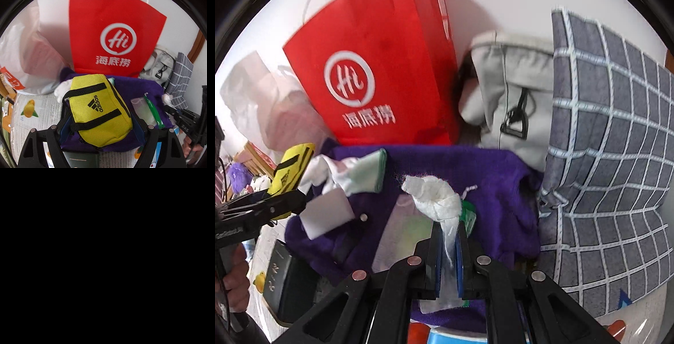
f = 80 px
Measured in 3D, the distance from the red bag at <111, 39> to pixel <119, 109> is 15.0 cm.
Going straight from the purple cloth at <139, 93> to the yellow pouch at <99, 107> covers 22.0 cm.
Relative to pixel <119, 109>, the purple cloth at <139, 93> is further back by 16.7 cm.
Given the red bag at <111, 39> and the yellow pouch at <99, 107>, the farther one from the lens is the red bag.
